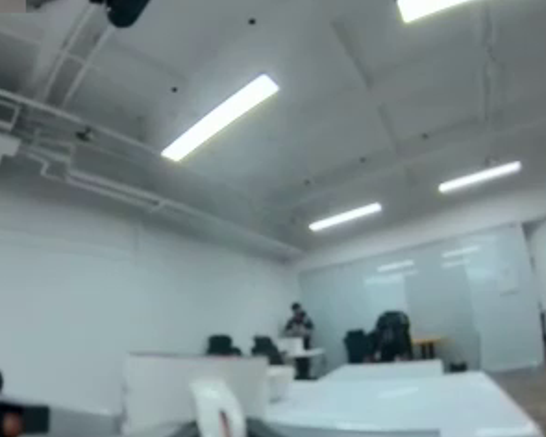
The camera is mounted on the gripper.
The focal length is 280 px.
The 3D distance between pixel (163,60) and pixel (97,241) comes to 2.22 m.
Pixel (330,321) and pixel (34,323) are 5.00 m apart.
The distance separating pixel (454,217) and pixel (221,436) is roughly 5.71 m.
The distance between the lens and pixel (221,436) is 0.08 m.
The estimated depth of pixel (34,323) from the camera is 2.07 m.
